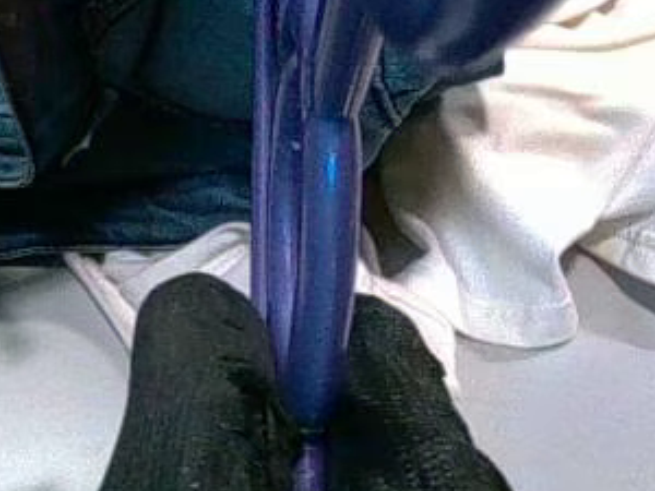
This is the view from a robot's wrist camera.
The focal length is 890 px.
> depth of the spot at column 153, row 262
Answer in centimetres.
30 cm
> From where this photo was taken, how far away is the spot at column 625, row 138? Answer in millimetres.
290 mm
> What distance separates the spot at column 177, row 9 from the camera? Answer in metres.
0.24 m
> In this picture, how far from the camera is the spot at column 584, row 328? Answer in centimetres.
28 cm
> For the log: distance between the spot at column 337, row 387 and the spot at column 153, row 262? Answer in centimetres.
23 cm
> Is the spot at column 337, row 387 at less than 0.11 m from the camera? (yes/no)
yes
